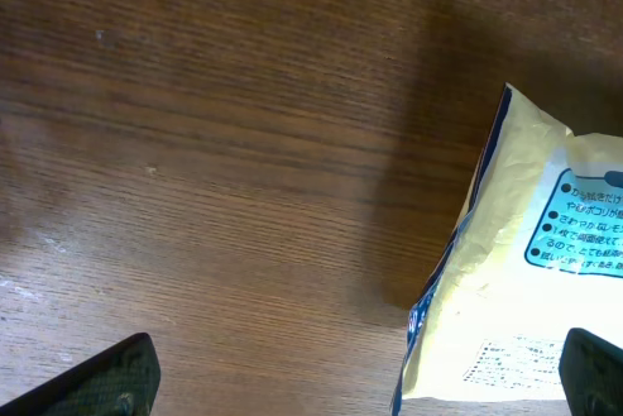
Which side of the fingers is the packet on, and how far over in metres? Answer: 0.080 to the right
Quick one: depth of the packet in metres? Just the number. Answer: 0.132
